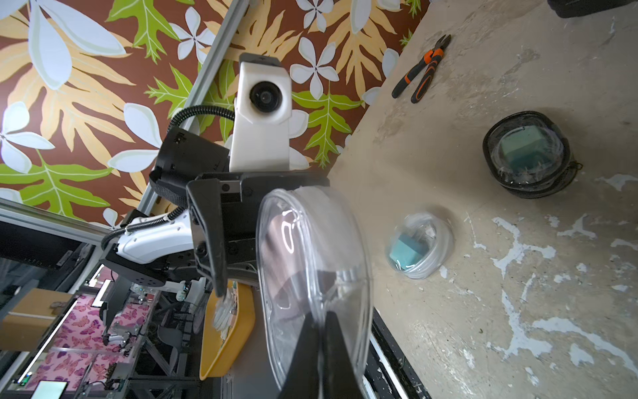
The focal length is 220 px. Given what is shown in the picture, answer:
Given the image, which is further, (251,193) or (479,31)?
(479,31)

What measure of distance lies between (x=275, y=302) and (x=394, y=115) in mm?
549

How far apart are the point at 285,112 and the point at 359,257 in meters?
0.106

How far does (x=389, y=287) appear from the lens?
1.297 feet

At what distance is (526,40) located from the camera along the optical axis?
1.196ft

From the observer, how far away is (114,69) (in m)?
0.490

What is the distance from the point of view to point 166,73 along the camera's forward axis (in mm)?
524

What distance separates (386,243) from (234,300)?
2.086ft

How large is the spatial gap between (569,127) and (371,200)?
0.315 metres

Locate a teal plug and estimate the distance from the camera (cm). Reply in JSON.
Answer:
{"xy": [404, 251], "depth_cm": 35.7}

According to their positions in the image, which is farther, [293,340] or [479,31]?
[479,31]

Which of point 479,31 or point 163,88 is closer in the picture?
point 479,31

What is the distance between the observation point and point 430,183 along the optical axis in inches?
16.04

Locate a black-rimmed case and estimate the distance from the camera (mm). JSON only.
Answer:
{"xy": [527, 155], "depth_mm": 275}

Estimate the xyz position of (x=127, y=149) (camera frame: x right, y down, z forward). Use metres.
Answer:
(-0.470, -0.113, 0.552)

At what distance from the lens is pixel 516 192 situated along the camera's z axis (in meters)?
0.286

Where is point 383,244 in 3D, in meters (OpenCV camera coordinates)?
(0.130, 0.084, 0.441)

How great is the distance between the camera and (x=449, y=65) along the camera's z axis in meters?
0.478

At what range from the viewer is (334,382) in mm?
61
